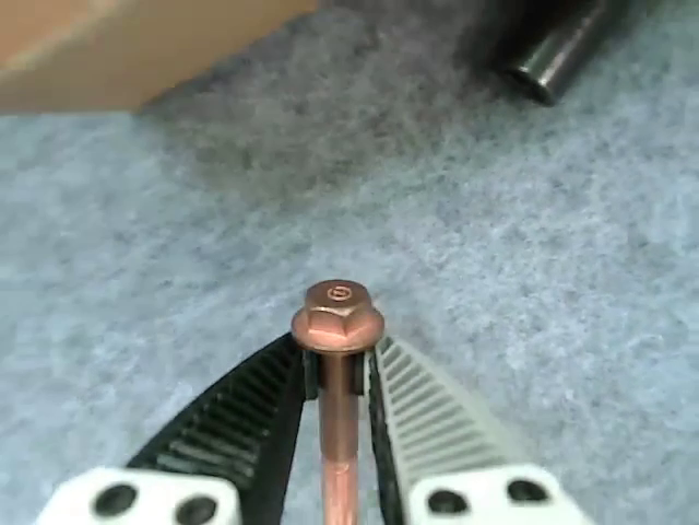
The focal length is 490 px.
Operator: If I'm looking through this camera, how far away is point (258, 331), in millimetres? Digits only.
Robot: 138
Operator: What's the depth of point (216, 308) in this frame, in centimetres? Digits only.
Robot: 13.6
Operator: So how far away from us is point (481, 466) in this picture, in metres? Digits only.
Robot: 0.081
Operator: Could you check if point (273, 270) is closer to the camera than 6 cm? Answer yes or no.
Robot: no
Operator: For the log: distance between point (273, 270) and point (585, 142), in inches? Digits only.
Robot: 3.3
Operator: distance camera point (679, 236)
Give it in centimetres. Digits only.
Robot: 12.4
